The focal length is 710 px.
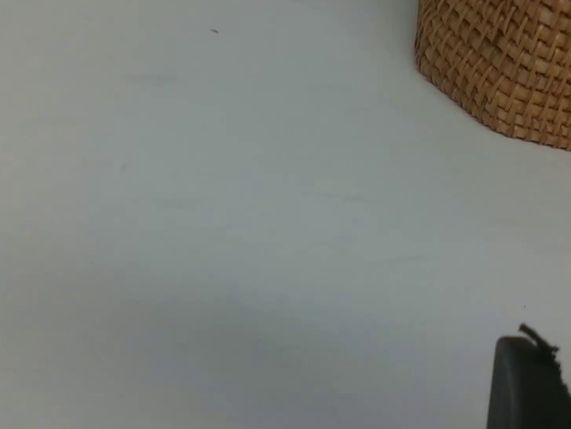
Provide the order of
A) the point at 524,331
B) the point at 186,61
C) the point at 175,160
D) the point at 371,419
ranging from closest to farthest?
the point at 371,419, the point at 524,331, the point at 175,160, the point at 186,61

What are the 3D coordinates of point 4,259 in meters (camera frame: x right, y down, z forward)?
(-0.093, 0.015, 0.243)

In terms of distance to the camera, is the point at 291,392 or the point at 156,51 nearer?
the point at 291,392

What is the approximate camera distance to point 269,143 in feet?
0.996

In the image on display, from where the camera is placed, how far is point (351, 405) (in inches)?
8.86

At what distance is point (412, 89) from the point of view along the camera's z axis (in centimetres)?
34.8

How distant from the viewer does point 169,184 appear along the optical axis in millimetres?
278

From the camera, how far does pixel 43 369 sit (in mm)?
218

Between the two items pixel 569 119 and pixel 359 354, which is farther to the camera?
pixel 569 119

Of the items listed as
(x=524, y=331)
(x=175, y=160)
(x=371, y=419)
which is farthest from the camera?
(x=175, y=160)

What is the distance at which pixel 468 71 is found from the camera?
329 millimetres

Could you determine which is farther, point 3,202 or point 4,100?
point 4,100

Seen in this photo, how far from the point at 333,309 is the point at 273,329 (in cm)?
2.4

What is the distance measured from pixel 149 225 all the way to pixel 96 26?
0.414 feet

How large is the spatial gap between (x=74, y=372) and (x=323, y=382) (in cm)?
7.7

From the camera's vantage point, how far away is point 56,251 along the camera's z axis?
0.249 meters

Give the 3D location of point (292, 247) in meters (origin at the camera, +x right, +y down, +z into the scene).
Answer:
(0.003, 0.012, 0.266)

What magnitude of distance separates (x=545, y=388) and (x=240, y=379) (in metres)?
0.145

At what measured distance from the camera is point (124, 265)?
0.249m

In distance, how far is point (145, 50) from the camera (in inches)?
13.12

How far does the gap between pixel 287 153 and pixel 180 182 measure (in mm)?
49

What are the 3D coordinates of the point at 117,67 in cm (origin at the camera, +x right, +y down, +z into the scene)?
(-7.5, -6.6, 32.1)

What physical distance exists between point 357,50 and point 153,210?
0.154m
